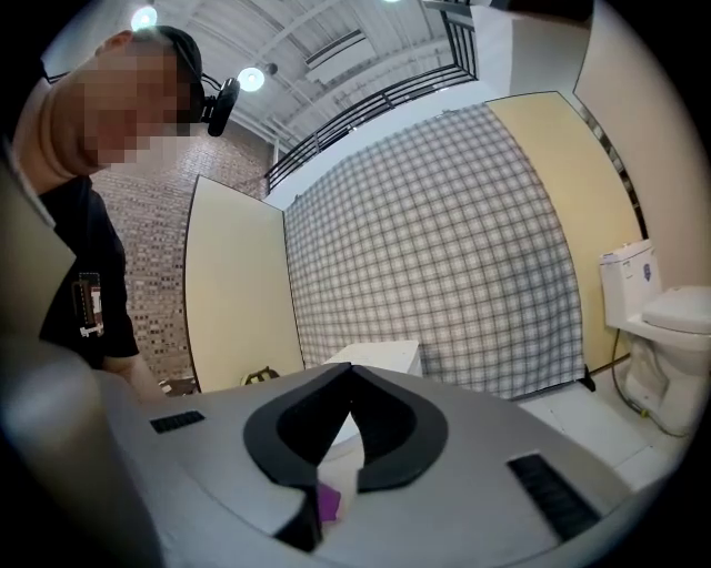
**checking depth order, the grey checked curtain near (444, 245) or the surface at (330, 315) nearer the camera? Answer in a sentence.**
The grey checked curtain near (444, 245) is nearer the lens.

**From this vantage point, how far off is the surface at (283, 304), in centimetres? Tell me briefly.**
Depth: 131.5 cm.

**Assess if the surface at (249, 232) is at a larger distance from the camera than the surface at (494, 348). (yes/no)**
Yes

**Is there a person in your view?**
Yes, there is a person on the left side.

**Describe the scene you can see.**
A person in a dark top and a cap leans in from the left, while a large plaid cloth hangs between pale yellow panels in the middle. A white toilet stands on the right, and round lights hang from the high ceiling near a black railing. Dark gripper jaws are in the foreground.

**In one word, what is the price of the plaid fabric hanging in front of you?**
Unknown

